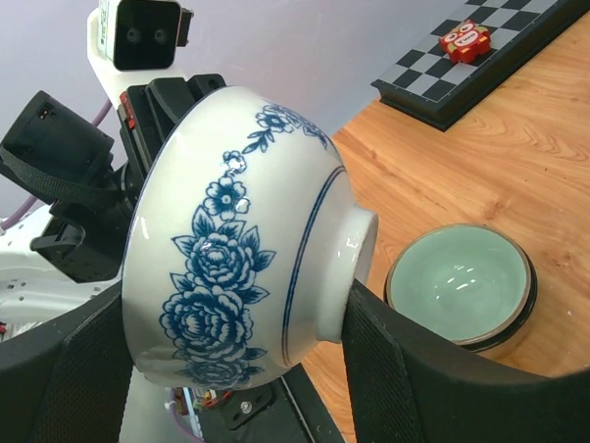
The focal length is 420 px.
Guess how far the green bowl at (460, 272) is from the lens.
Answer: ~0.409 meters
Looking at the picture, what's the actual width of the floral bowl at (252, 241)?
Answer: ~0.066 meters
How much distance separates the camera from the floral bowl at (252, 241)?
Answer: ~0.111 meters
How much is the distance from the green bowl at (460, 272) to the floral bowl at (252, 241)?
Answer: ~0.360 meters
